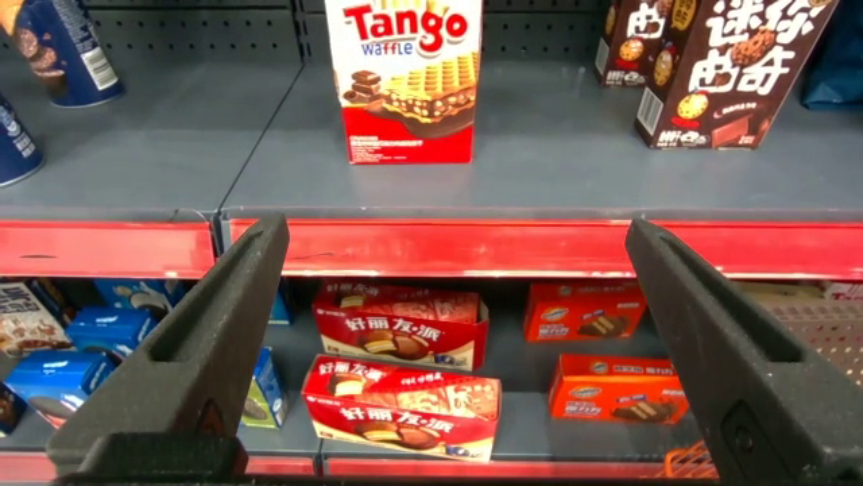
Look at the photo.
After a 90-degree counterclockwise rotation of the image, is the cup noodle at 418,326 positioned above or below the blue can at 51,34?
above

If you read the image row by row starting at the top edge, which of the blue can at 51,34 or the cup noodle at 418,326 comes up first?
the blue can

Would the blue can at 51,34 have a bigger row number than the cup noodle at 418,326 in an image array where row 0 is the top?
no

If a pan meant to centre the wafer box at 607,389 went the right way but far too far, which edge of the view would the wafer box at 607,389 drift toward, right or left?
left

